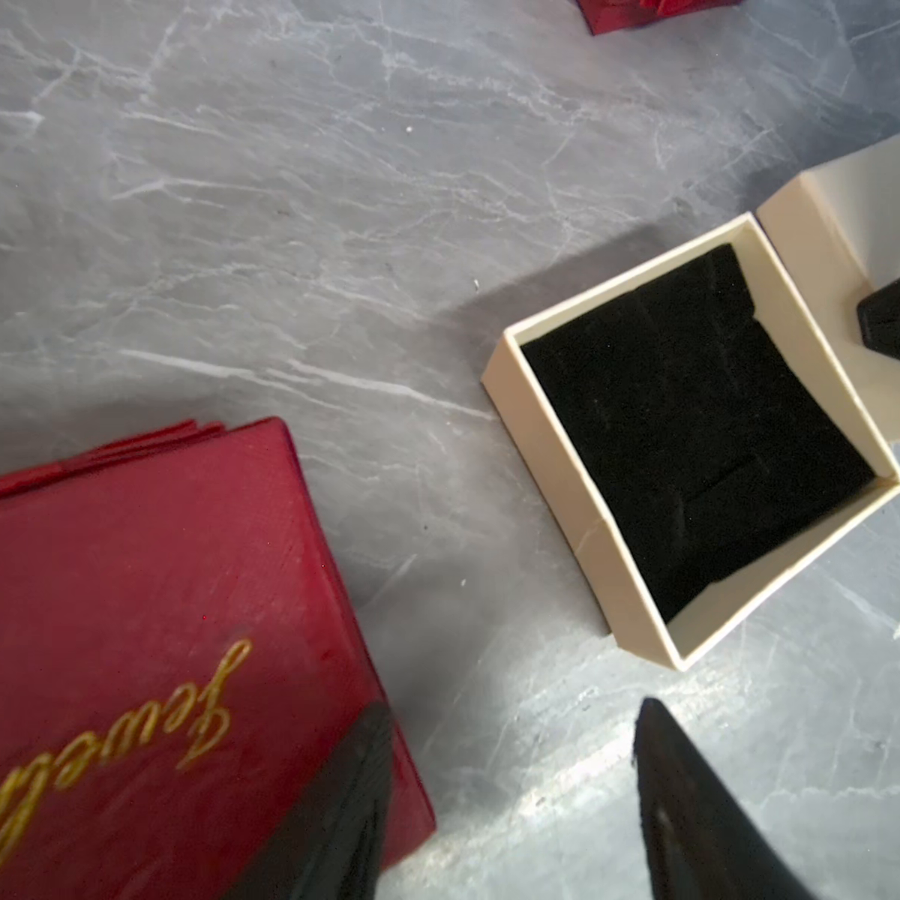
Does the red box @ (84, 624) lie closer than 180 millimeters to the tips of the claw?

Yep

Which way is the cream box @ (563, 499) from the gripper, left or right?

right

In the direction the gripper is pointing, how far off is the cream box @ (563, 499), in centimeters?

5.1

